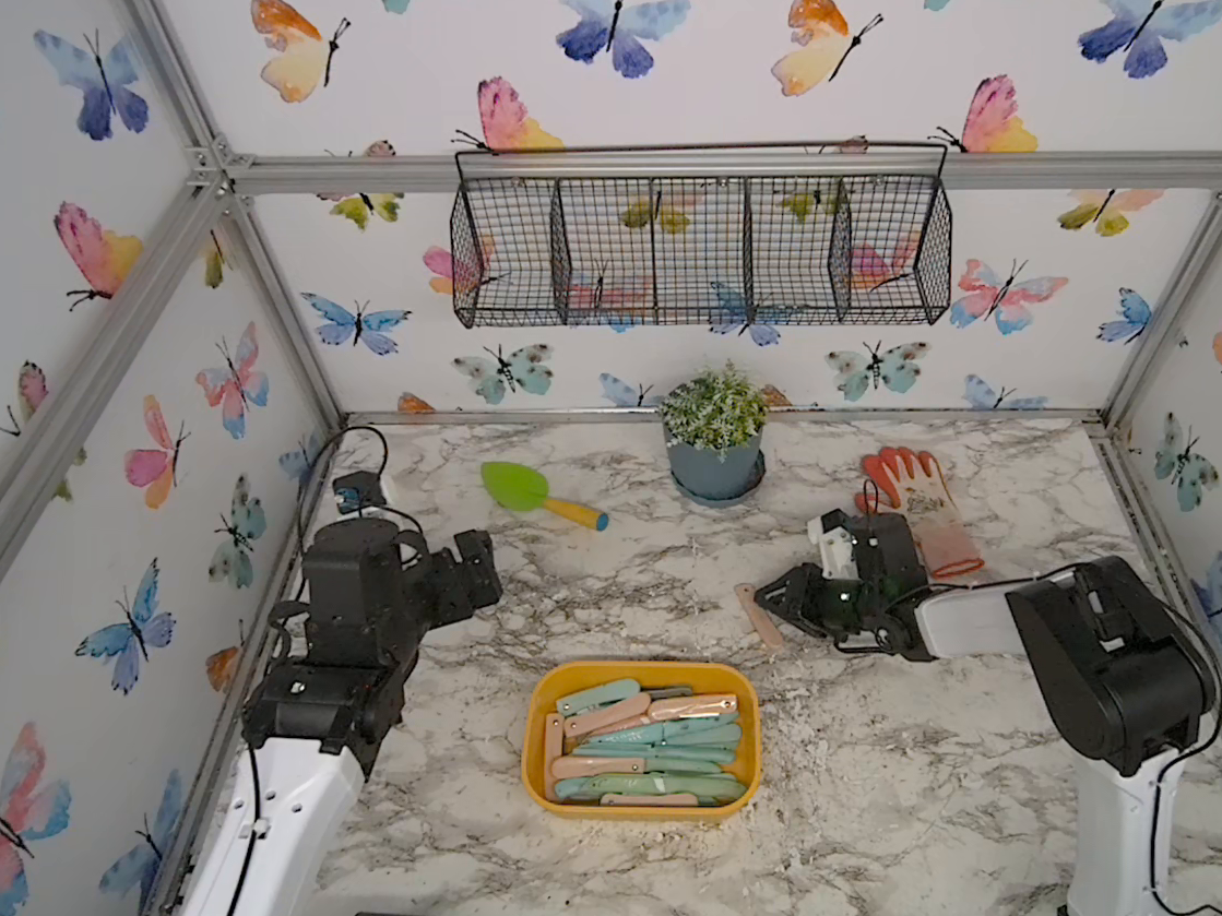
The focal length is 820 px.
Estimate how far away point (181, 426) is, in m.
0.938
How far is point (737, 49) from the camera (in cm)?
88.1
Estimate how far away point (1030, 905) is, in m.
0.813
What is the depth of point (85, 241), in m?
0.793
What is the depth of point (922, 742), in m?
0.917
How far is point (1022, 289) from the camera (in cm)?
111.7
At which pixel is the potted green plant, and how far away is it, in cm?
(714, 419), 101.0 cm
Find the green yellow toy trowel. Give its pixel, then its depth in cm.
(520, 486), 116.1 cm
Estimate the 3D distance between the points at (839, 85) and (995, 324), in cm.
42.6
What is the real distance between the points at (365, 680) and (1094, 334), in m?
1.074
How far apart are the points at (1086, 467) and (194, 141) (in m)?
1.198
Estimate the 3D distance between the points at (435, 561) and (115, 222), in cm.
49.7
